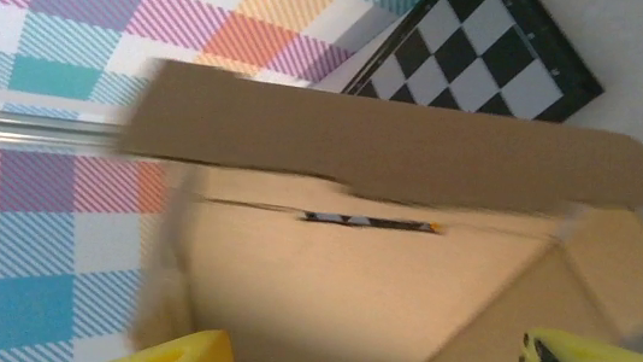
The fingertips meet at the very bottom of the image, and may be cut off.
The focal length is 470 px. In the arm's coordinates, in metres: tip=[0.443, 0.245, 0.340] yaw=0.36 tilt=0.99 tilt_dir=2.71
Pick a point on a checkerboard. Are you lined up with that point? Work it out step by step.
Checkerboard: at (493, 41)
Spot straight below the gripper: (612, 308)
Error right in the image ≈ -0.137 m
Error up in the image ≈ 0.204 m
Image right, in the arm's axes = (cos(yaw), sin(yaw)) = (cos(0.36), sin(0.36)) = (0.936, 0.352)
Image up, in the arm's axes = (-sin(yaw), cos(yaw)) = (-0.352, 0.936)
Move = error right * image right + error up * image up = -0.137 * (0.936, 0.352) + 0.204 * (-0.352, 0.936) = (-0.200, 0.143) m
Goal = tip + move = (0.443, 0.245) + (-0.200, 0.143) = (0.243, 0.388) m
Length of the move = sqrt((-0.200)^2 + 0.143^2) = 0.246 m
Lined up (within 0.02 m)? 0.246 >= 0.02, so no
